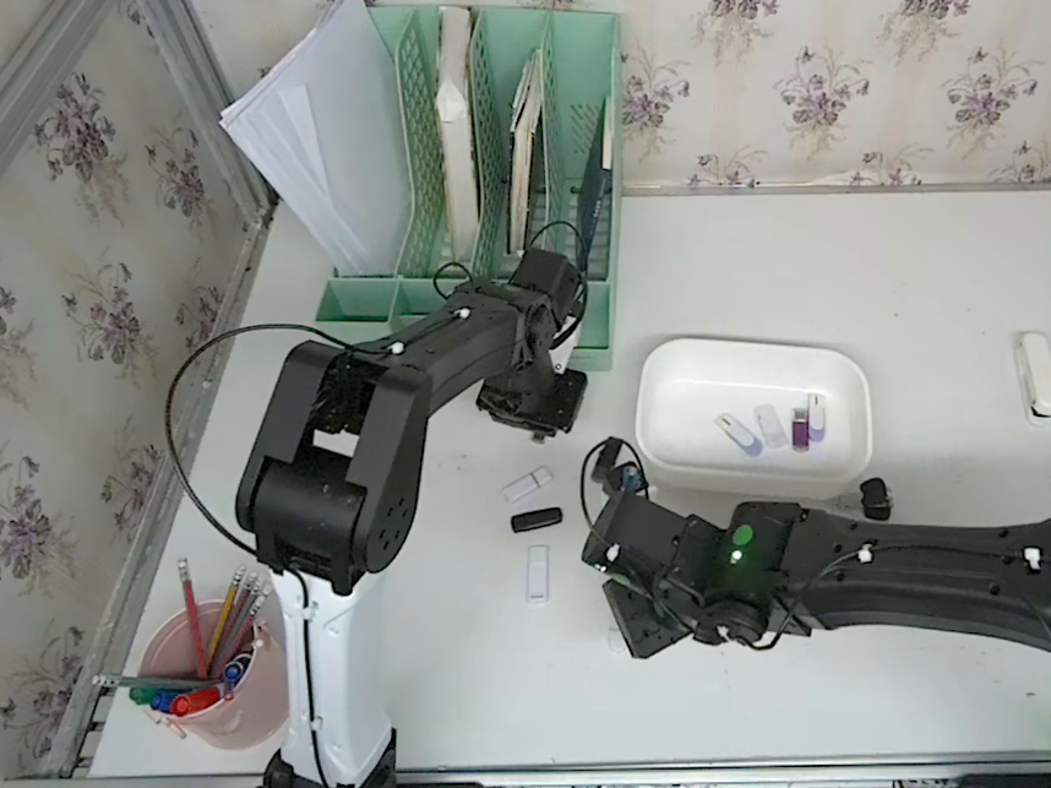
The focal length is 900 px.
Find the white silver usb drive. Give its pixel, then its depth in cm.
(484, 541), 91.3 cm
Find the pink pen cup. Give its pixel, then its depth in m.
(217, 672), 0.775 m
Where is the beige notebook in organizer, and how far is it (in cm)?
(528, 106), 102.0 cm
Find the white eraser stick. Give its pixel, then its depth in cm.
(1041, 384), 100.5 cm
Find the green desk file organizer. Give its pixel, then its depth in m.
(504, 136), 1.001 m
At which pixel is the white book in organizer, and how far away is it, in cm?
(455, 75), 96.6 cm
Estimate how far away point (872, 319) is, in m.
1.102
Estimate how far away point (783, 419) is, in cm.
100.1
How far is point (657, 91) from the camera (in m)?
1.167
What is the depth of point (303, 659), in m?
0.586
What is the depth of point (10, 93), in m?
0.760
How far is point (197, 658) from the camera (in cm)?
76.6
